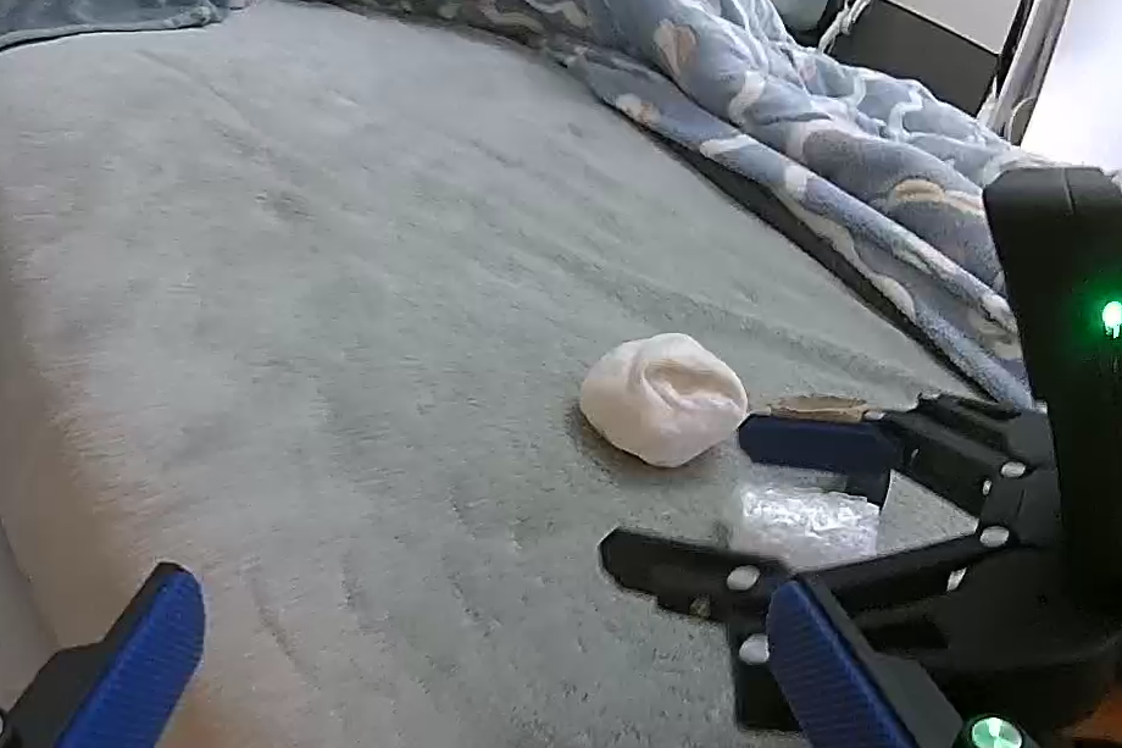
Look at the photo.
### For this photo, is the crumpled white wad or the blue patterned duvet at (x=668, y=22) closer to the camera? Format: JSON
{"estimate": "crumpled white wad"}

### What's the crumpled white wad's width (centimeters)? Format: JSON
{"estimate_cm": 6.2}

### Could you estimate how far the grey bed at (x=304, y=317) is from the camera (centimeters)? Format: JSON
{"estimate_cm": 34.7}

